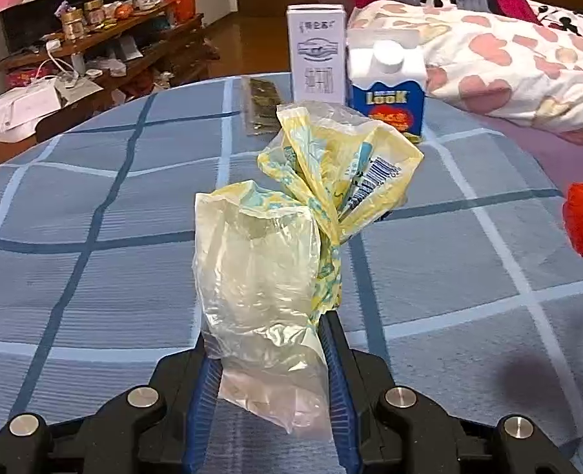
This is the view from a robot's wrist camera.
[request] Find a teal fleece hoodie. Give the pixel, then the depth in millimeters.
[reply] No teal fleece hoodie in view, so I can't say.
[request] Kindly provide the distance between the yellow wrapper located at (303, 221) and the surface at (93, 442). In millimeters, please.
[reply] about 87 millimetres
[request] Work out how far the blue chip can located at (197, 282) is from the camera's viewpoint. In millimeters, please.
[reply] I can't spot any blue chip can.
